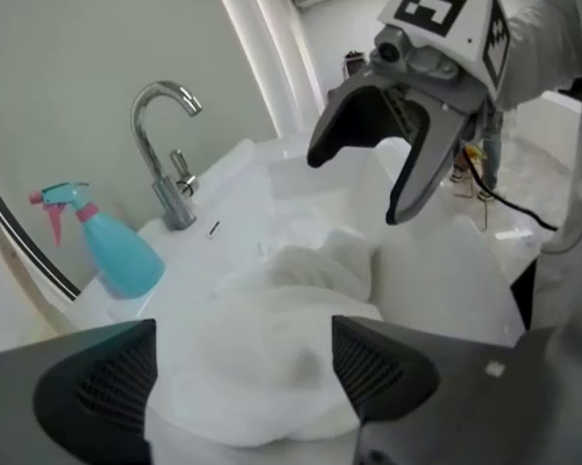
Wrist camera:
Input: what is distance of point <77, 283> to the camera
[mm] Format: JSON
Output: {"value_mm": 270}
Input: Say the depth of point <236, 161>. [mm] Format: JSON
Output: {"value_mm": 587}
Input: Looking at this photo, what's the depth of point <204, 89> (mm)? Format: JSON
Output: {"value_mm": 672}
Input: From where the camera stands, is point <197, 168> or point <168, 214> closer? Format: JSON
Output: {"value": "point <168, 214>"}
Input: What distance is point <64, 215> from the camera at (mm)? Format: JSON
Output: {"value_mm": 247}
